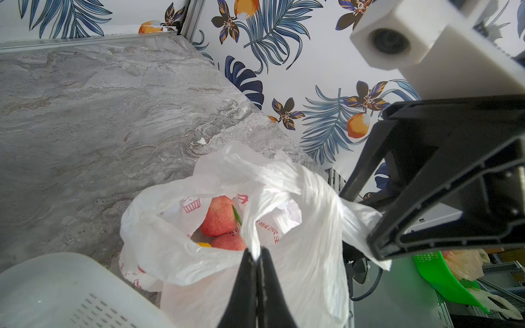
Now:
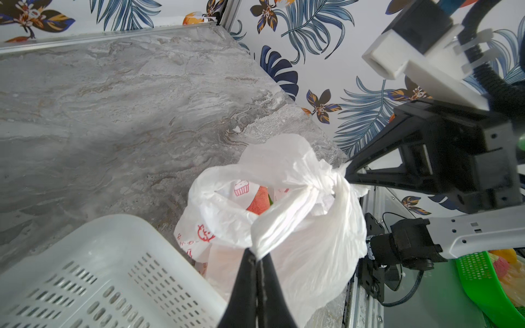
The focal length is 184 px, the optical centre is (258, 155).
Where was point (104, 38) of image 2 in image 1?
[41, 47]
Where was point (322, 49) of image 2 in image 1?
[283, 60]
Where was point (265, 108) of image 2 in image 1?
[231, 118]
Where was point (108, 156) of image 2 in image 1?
[45, 182]
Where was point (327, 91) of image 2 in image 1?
[291, 99]
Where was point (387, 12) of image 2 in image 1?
[337, 28]
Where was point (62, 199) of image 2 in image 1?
out of view
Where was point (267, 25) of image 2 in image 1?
[229, 36]
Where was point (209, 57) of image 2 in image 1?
[169, 67]
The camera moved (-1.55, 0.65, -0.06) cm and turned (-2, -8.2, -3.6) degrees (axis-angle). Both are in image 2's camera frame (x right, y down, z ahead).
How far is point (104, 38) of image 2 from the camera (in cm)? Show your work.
Match in image 1: (41, 47)
Lens distortion: small, but non-square pixels can throw off triangulation
Estimated depth ≈ 37.6 cm
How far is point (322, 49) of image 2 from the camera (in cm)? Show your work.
Match in image 1: (283, 60)
Lens distortion: small, but non-square pixels can throw off triangulation
Estimated depth ≈ 57.7 cm
